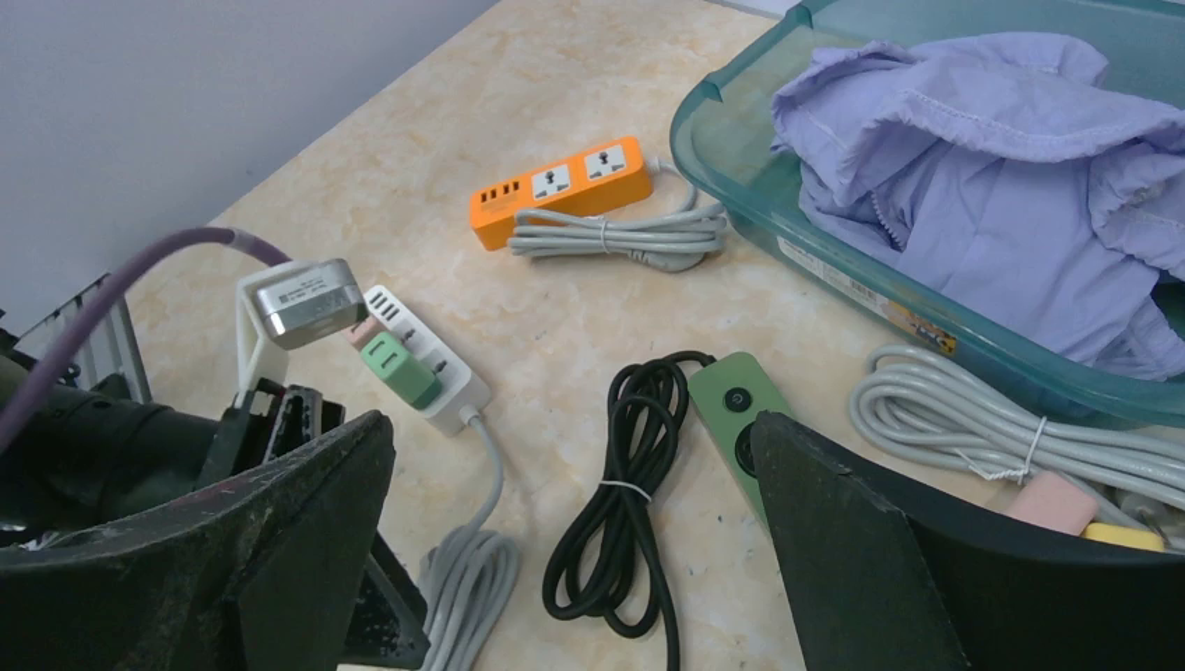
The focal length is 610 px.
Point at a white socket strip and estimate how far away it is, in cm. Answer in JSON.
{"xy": [454, 385], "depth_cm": 42.9}
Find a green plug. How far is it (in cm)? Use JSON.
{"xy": [398, 372], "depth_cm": 39.6}
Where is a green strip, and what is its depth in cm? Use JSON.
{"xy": [734, 399], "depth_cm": 35.7}
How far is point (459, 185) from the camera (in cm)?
61.5
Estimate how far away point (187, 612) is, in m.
0.071
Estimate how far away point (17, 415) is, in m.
0.198
